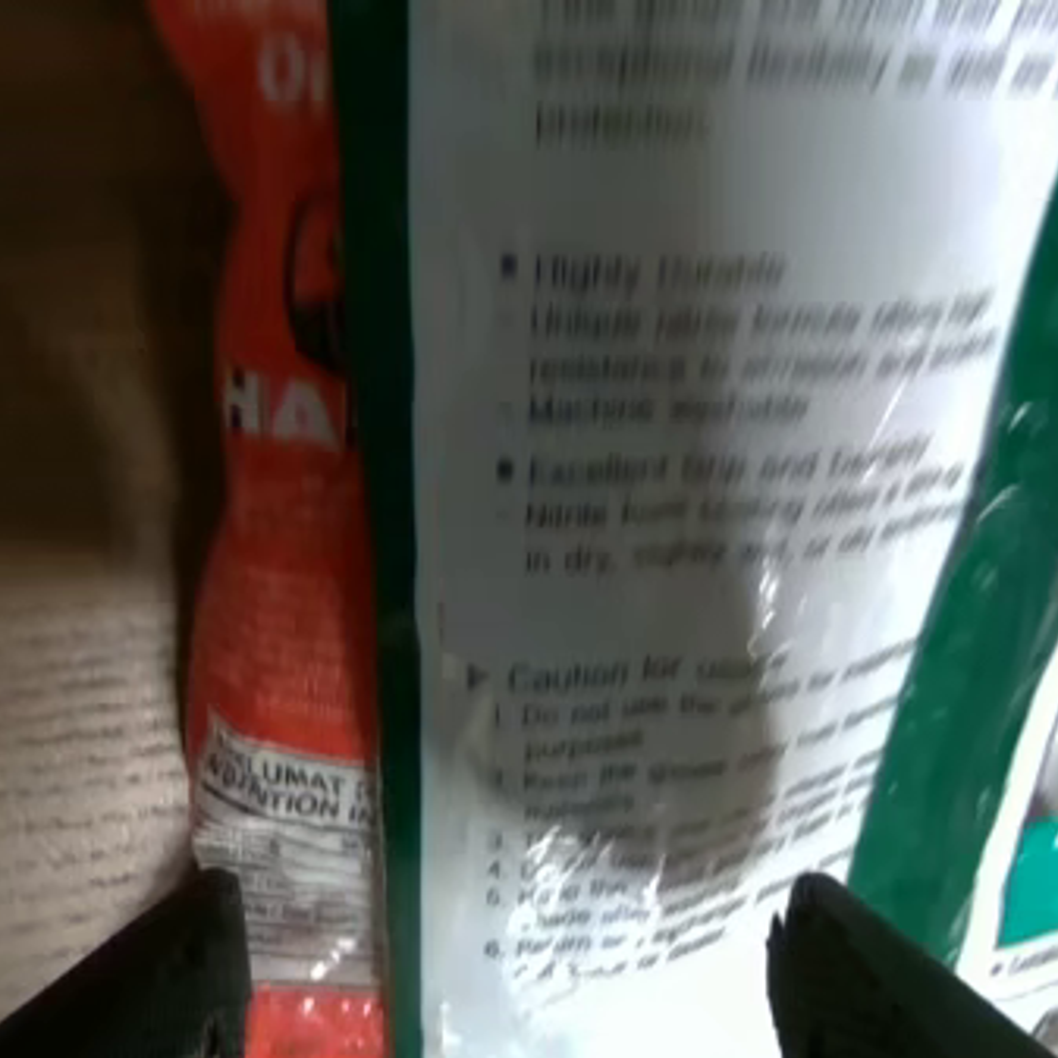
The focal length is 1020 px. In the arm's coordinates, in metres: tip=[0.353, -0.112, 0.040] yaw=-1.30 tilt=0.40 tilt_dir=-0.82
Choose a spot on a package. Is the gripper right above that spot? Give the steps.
Package: at (284, 638)
Spot straight below the gripper: (440, 838)
Error right in the image ≈ -0.015 m
Error up in the image ≈ 0.023 m
Image right, in the arm's axes = (cos(yaw), sin(yaw)) = (cos(-1.30), sin(-1.30)) = (0.267, -0.964)
Image up, in the arm's axes = (-sin(yaw), cos(yaw)) = (0.964, 0.267)
Move = error right × image right + error up × image up = -0.015 × (0.267, -0.964) + 0.023 × (0.964, 0.267) = (0.018, 0.021) m
Goal = tip + move = (0.353, -0.112) + (0.018, 0.021) = (0.371, -0.091) m
Distance to move = √(0.018² + 0.021²) = 0.028 m
Lined up (within 0.02 m)? 0.028 ≥ 0.02, so no
